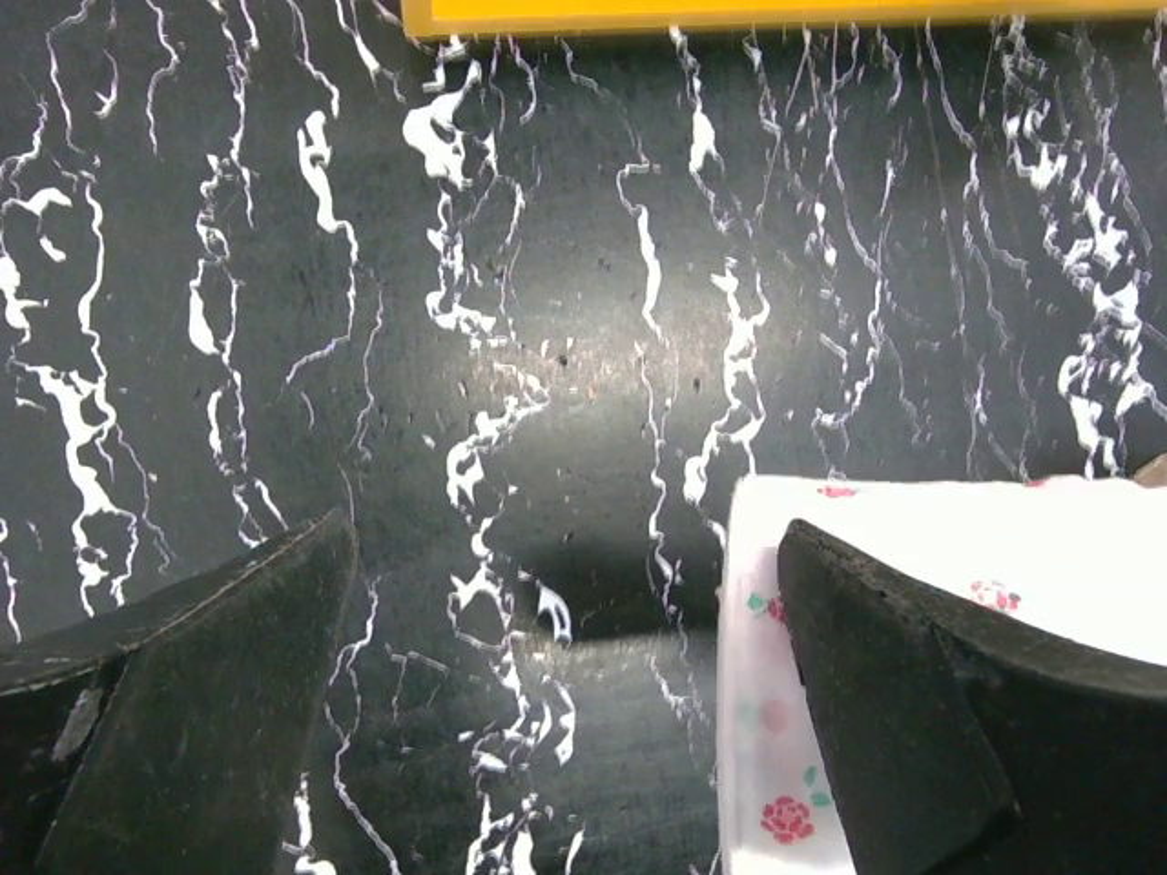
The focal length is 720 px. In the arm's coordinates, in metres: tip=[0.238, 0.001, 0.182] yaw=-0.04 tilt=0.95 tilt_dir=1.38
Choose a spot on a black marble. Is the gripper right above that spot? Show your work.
Black marble: at (496, 299)
Going straight down, the gripper lands at: (488, 508)
Gap right in the picture ≈ 0.003 m
Gap up in the picture ≈ 0.093 m
Picture right, in the arm's axes = (cos(yaw), sin(yaw)) = (cos(-0.04), sin(-0.04)) = (0.999, -0.040)
Picture up, in the arm's axes = (-sin(yaw), cos(yaw)) = (0.040, 0.999)
Move = gap right × picture right + gap up × picture up = 0.003 × (0.999, -0.040) + 0.093 × (0.040, 0.999) = (0.007, 0.093) m
New position = tip + move = (0.238, 0.001) + (0.007, 0.093) = (0.245, 0.094) m
Distance to move = √(0.007² + 0.093²) = 0.093 m
Lined up (within 0.02 m)? 0.093 ≥ 0.02, so no
